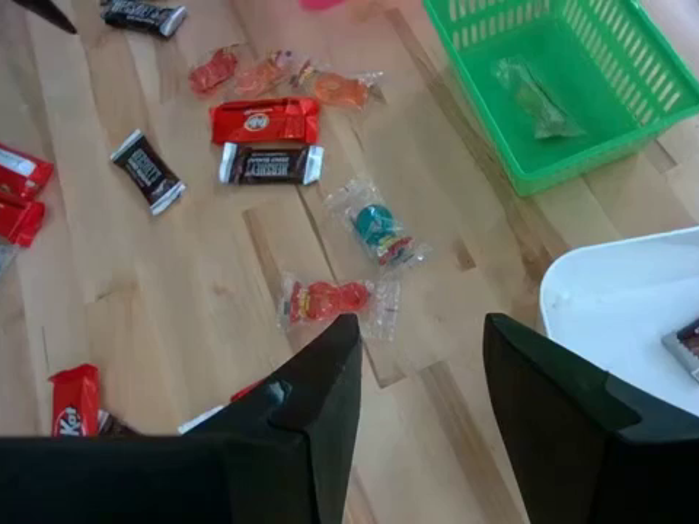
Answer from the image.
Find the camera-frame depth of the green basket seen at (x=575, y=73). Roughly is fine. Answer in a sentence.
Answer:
The green basket seen at (x=575, y=73) appears at a camera distance of 0.32 m.
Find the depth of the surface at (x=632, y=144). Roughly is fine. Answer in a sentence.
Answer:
The surface at (x=632, y=144) appears at a camera distance of 0.26 m.
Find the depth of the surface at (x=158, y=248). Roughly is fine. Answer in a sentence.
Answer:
The surface at (x=158, y=248) appears at a camera distance of 0.36 m.
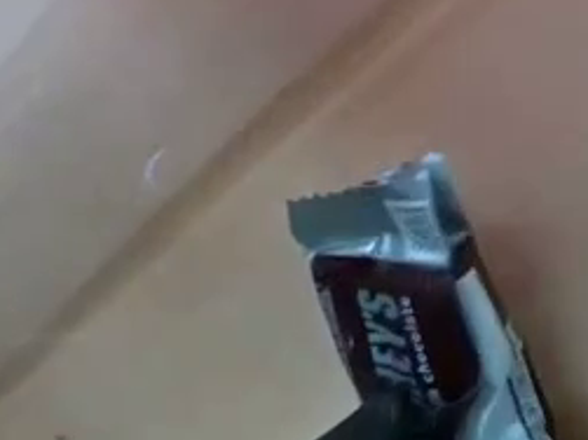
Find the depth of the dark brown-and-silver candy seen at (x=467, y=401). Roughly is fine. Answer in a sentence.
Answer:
The dark brown-and-silver candy seen at (x=467, y=401) appears at a camera distance of 0.09 m.
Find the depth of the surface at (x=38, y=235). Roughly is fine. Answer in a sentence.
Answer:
The surface at (x=38, y=235) appears at a camera distance of 0.13 m.
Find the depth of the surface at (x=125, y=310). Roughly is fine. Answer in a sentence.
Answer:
The surface at (x=125, y=310) appears at a camera distance of 0.13 m.
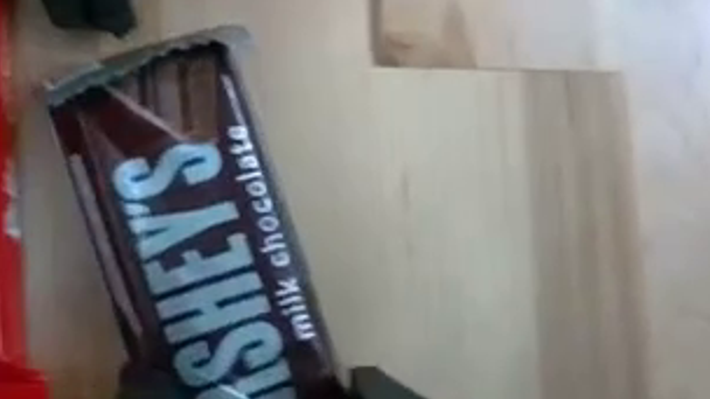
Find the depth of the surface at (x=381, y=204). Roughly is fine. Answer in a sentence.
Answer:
The surface at (x=381, y=204) appears at a camera distance of 0.10 m.
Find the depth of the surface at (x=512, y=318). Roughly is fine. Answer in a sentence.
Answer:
The surface at (x=512, y=318) appears at a camera distance of 0.10 m.
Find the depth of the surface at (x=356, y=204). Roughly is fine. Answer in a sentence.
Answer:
The surface at (x=356, y=204) appears at a camera distance of 0.09 m.
